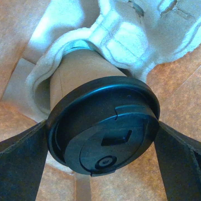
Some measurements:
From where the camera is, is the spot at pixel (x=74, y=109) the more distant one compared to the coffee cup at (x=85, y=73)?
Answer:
No
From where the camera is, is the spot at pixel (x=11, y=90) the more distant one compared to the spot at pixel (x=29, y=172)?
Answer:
Yes
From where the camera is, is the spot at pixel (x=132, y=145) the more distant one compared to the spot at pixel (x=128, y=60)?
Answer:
No
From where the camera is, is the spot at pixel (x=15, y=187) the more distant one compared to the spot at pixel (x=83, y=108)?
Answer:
No
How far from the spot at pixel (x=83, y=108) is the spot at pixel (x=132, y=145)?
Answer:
Roughly 47 millimetres
